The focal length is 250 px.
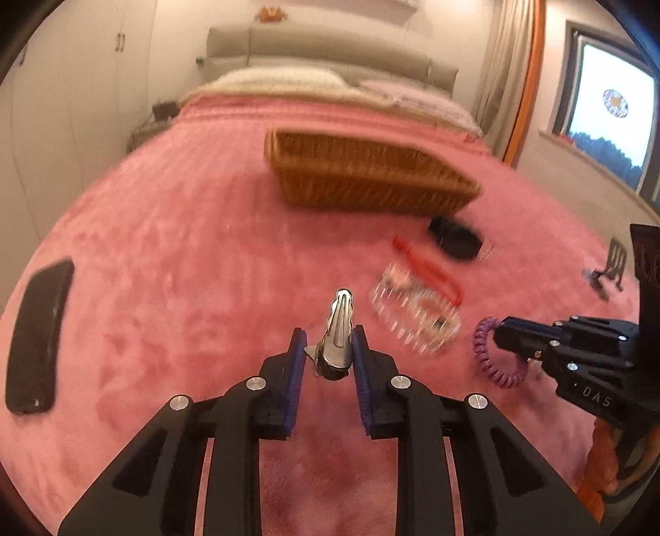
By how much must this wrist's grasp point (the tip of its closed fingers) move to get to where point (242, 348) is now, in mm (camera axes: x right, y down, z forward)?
(-53, 12, 14)

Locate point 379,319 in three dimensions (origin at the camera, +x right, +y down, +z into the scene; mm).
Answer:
(36, 34, 178)

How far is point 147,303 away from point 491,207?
1.785 feet

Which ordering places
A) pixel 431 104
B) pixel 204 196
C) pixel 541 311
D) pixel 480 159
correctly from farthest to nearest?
pixel 431 104 > pixel 480 159 > pixel 204 196 > pixel 541 311

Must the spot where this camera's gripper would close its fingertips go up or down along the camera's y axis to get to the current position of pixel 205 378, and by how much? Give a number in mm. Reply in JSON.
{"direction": "down", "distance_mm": 26}

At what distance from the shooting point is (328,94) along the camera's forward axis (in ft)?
3.207

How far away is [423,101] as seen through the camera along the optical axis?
1111mm

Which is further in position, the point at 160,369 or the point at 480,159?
the point at 480,159

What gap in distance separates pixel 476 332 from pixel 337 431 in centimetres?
13.0

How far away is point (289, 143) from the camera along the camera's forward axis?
1.154ft

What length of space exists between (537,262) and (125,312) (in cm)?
49.2

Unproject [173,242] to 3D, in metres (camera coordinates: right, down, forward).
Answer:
(-0.147, -0.029, 0.206)

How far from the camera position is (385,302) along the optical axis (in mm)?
191

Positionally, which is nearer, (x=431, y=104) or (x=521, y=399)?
(x=521, y=399)

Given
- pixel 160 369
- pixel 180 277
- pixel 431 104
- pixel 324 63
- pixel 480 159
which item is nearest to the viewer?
pixel 160 369

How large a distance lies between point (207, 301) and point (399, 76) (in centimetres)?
199.2

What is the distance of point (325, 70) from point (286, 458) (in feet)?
4.966

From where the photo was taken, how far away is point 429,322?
18.3cm

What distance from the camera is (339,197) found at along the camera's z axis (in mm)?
268

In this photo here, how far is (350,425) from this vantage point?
0.119m

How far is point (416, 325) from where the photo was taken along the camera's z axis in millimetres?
178

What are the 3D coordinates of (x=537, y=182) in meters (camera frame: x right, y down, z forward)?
(1.650, -0.718, 1.413)

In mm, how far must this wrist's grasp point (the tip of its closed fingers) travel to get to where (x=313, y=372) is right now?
27

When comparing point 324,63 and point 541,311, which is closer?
point 541,311

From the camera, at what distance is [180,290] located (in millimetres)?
167

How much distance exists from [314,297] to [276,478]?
0.409 ft

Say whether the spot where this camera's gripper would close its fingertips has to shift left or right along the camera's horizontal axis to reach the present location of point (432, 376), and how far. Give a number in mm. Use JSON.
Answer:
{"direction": "right", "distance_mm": 67}
